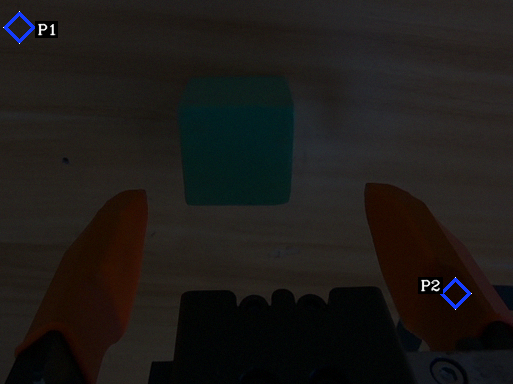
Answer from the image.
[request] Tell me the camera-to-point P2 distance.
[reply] 9.5 cm.
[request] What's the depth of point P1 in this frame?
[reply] 15.0 cm.
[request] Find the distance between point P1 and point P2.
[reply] 18.1 cm.
